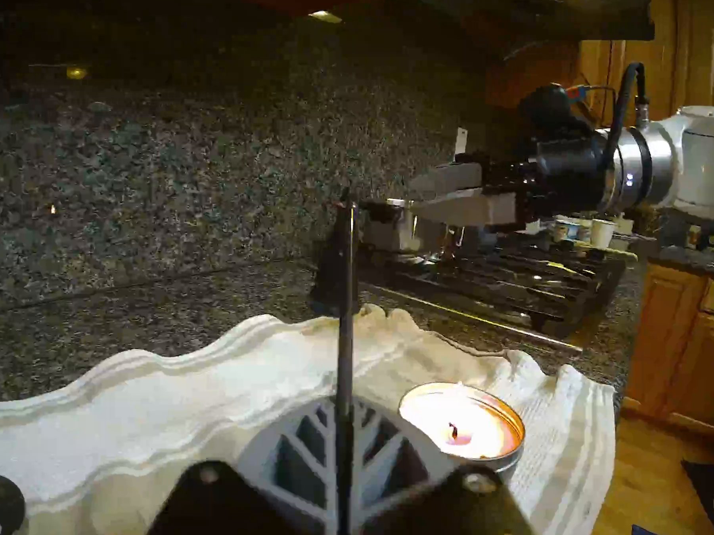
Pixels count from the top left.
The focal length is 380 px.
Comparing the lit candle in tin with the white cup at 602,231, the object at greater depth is the white cup.
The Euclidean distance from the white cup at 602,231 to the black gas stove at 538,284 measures 825mm.
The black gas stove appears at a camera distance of 672mm.
